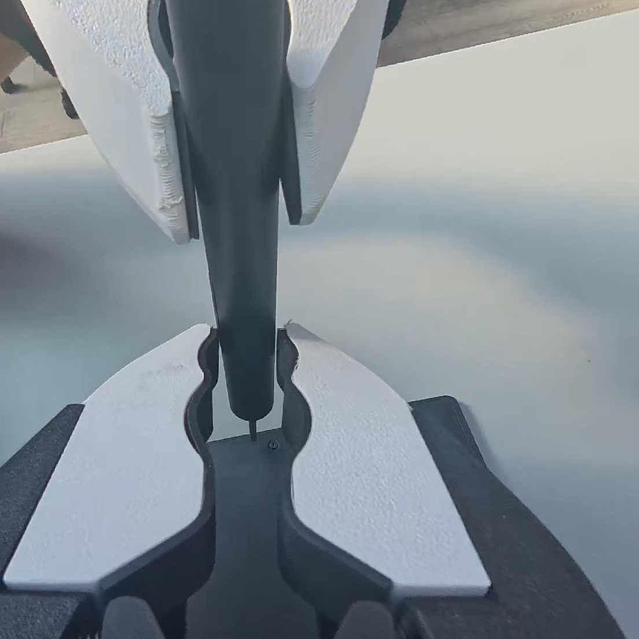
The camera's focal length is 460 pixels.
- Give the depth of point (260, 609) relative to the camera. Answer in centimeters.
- It's 16.7 centimeters away.
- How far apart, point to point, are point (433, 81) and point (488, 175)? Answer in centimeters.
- Around 11.0 centimeters.
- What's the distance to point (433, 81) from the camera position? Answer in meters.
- Somewhere near 0.390 meters.
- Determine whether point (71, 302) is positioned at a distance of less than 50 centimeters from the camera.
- yes
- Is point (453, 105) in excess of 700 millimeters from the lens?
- no
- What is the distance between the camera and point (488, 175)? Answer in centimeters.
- Looks like 32.9 centimeters.
